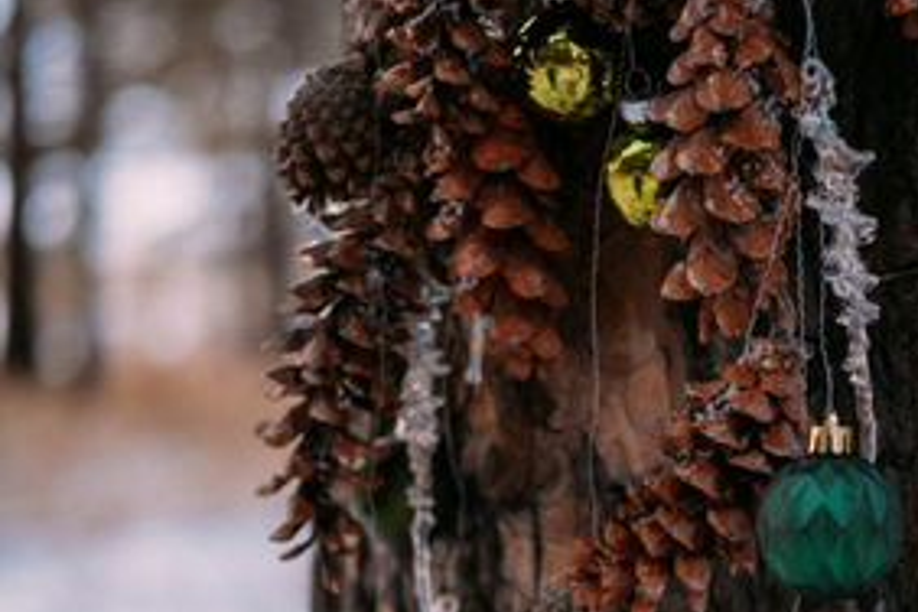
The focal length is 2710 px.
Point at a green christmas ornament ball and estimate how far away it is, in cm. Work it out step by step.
Location: (831, 525)
Edges: (812, 597), (841, 431)
Apparent size = √((841 − 812)² + (597 − 431)²) = 169 px
Physical size ≈ 6.3 cm
Depth = focal length × physical size ÷ apparent size = 2710 × 6.3 ÷ 169 = 101.0 cm
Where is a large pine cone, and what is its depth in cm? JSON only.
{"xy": [730, 131], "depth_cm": 102.5}
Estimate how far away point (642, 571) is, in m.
1.061
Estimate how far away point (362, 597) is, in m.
1.307
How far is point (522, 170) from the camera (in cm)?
108.4
